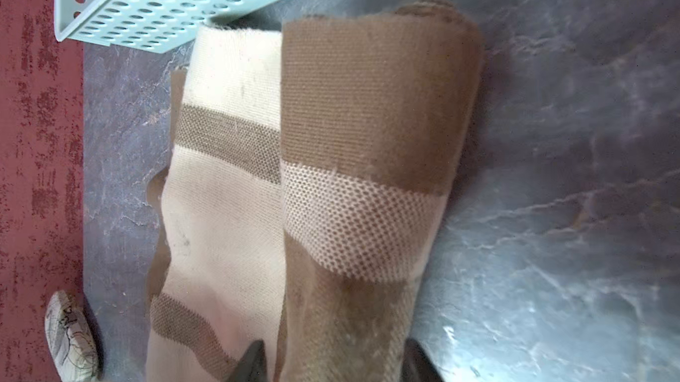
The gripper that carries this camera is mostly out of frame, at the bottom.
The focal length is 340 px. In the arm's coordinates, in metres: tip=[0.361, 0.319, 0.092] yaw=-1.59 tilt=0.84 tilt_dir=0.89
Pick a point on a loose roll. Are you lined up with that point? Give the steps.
Loose roll: at (373, 111)
Going straight down, the gripper lands at: (382, 333)
Error right in the picture ≈ 0.001 m
Error up in the picture ≈ 0.070 m
Picture right, in the arm's axes = (cos(yaw), sin(yaw)) = (cos(-1.59), sin(-1.59)) = (-0.019, -1.000)
Picture up, in the arm's axes = (-sin(yaw), cos(yaw)) = (1.000, -0.019)
Move = error right × picture right + error up × picture up = 0.001 × (-0.019, -1.000) + 0.070 × (1.000, -0.019) = (0.070, -0.002) m
Goal = tip + move = (0.361, 0.319) + (0.070, -0.002) = (0.431, 0.317) m
Distance to move = √(0.070² + (-0.002)²) = 0.070 m
Lined up (within 0.02 m)? 0.070 ≥ 0.02, so no
